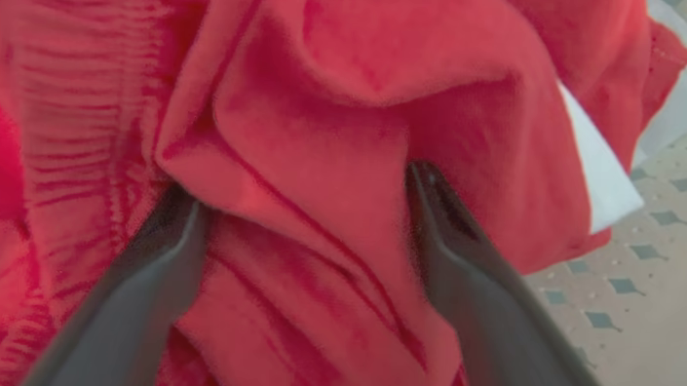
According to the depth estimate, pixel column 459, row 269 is 3 inches from the camera.
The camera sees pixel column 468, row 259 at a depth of 3 inches.
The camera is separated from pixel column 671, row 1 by 6 inches.
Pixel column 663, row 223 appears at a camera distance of 6 inches.
